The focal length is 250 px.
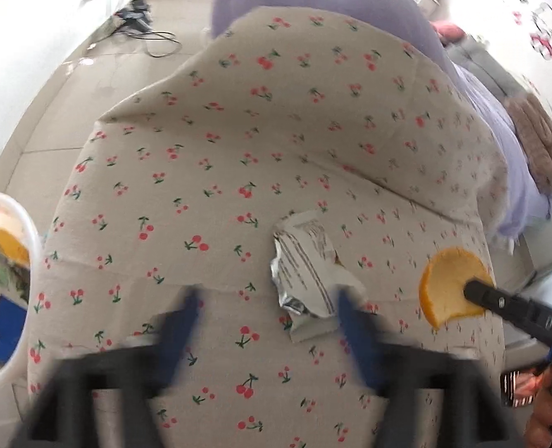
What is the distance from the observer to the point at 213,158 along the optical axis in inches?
8.75

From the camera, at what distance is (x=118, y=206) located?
0.169 m

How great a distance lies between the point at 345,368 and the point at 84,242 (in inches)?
8.71

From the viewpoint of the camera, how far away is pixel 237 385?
0.470 ft

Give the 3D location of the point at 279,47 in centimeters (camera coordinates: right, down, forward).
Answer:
(0.4, -13.9, 16.5)

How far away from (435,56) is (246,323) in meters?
0.302

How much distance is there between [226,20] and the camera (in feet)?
0.603

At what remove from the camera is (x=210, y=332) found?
0.508 ft

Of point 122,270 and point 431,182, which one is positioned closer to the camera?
point 122,270

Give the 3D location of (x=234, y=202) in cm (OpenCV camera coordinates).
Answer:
(-3.4, -1.8, 20.9)

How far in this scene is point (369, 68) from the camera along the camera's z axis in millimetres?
174

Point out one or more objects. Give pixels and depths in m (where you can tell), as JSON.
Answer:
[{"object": "cherry-print bedspread", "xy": [278, 132], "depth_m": 0.239}, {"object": "phone", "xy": [520, 384]}, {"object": "white bin", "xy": [26, 231]}]

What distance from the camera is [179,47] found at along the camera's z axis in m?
0.880

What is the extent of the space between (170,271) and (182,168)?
0.092m

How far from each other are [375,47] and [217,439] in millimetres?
319

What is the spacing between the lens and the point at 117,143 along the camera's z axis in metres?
0.192

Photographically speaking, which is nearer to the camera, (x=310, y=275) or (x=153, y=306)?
(x=153, y=306)

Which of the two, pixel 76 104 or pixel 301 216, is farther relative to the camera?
pixel 76 104
